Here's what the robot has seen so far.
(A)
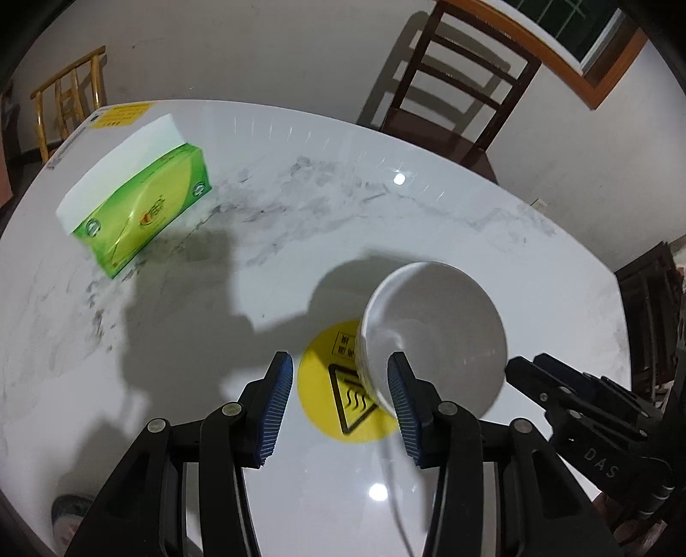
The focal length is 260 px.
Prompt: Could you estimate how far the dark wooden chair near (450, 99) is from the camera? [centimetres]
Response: around 66.5 cm

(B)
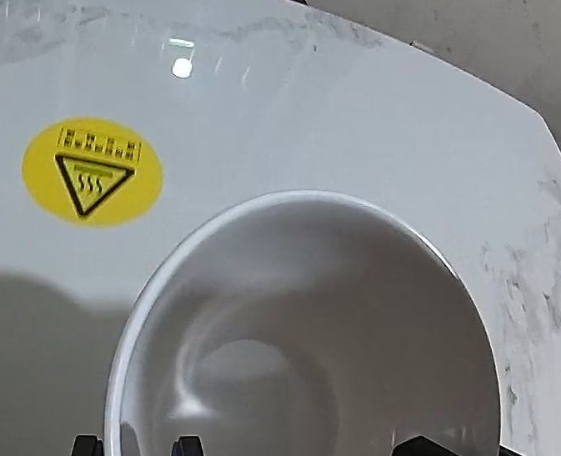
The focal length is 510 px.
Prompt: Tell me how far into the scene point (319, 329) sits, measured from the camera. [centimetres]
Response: around 16.4 cm

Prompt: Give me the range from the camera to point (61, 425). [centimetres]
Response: around 23.7 cm

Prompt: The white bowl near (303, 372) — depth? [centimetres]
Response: around 16.7 cm

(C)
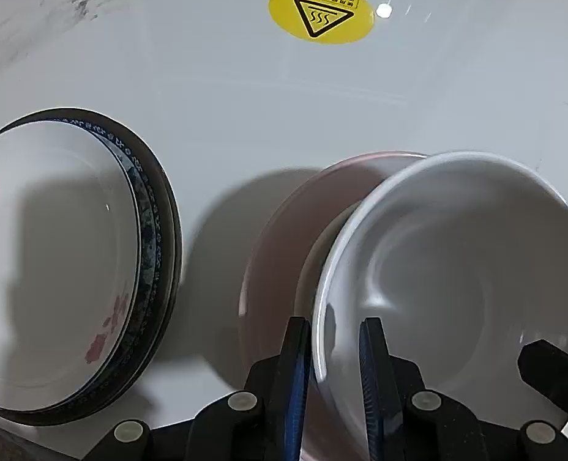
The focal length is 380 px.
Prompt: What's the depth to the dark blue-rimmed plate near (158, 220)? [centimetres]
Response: around 20.1 cm

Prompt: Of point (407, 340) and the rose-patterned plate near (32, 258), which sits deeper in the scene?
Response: the rose-patterned plate near (32, 258)

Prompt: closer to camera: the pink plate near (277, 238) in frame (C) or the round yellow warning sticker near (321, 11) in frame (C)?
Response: the pink plate

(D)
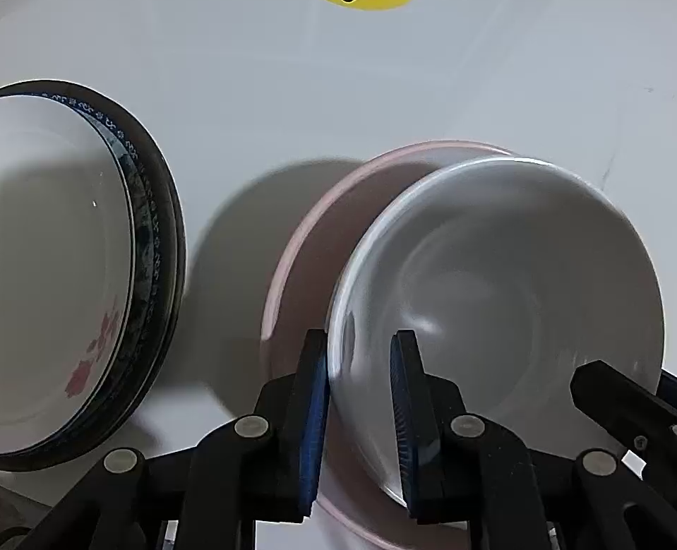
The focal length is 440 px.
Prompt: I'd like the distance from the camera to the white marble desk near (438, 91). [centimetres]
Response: around 25.2 cm

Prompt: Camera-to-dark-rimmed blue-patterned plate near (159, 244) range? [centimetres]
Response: around 17.7 cm

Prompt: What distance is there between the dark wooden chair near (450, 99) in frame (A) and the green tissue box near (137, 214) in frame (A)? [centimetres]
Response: around 94.5 cm

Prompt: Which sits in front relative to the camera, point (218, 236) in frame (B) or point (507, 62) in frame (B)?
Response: point (218, 236) in frame (B)

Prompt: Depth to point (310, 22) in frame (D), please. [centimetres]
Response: around 24.8 cm

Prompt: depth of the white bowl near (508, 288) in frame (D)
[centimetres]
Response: around 16.1 cm

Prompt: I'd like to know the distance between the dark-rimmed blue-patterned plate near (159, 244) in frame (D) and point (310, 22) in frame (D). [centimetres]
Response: around 17.7 cm

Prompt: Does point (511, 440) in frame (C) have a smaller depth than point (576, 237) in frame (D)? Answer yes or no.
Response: yes

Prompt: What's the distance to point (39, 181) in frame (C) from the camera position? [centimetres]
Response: around 21.3 cm

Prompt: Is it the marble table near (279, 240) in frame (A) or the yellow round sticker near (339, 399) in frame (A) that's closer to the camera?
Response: the yellow round sticker

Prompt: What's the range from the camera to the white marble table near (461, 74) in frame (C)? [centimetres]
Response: around 29.4 cm

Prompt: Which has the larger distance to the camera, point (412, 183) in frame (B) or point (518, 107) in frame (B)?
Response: point (518, 107) in frame (B)

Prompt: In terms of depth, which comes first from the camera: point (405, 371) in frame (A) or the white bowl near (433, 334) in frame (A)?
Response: point (405, 371) in frame (A)

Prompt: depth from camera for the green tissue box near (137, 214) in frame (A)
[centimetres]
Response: around 16.0 cm

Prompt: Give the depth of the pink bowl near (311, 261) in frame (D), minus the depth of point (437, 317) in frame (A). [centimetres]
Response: -6.7 cm

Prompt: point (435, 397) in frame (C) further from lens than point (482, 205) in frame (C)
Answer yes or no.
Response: no

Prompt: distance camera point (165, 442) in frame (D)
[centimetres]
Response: around 18.5 cm

